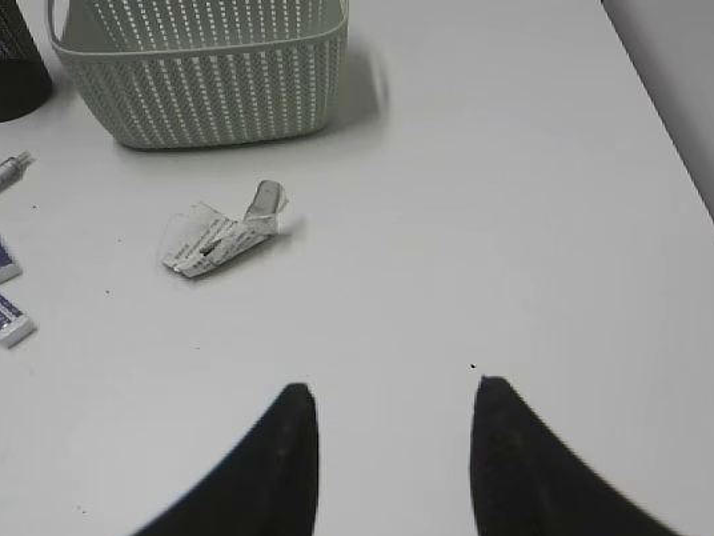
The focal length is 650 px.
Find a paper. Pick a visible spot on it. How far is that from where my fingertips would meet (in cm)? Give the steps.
Where the fingertips would meet: pixel (398, 433), depth ≈ 12.1 cm
Paper: pixel (208, 239), depth ≈ 43.3 cm
Forward = object depth − fingertip depth = 43.3 − 12.1 = 31.2 cm
Right of the fingertips ≈ -12.8 cm
Down from the fingertips ≈ -6.3 cm
Straight-line distance = √(forward² + right² + down²) = √(31.2² + (-12.8)² + (-6.3)²) = 34.3 cm
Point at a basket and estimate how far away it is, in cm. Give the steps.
Location: (172, 74)
Opposite edges: (69, 74), (339, 74)
Span in the image = 339 − 69 = 270 px
Actual span ≈ 18.4 cm
Distance from the camera = focal length × actual span / span in the image = 650 × 18.4 / 270 = 44.3 cm
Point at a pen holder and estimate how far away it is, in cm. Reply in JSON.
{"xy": [12, 79], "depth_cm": 51.6}
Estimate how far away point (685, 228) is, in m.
0.465
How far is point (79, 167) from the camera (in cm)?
49.5
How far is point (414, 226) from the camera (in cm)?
46.3
